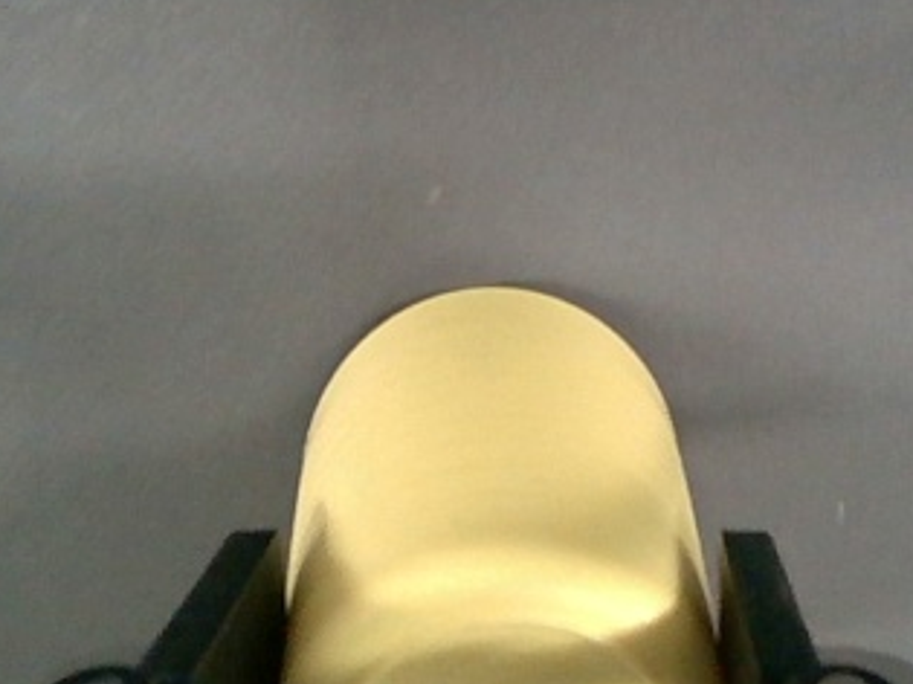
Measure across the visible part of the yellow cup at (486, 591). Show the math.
Physical span ≈ 5.6 cm
Edge pixels: (288, 591), (705, 591)
Span in the image = 705 − 288 = 417 px
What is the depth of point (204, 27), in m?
0.20
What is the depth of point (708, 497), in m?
0.23
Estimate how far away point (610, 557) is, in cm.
14.1
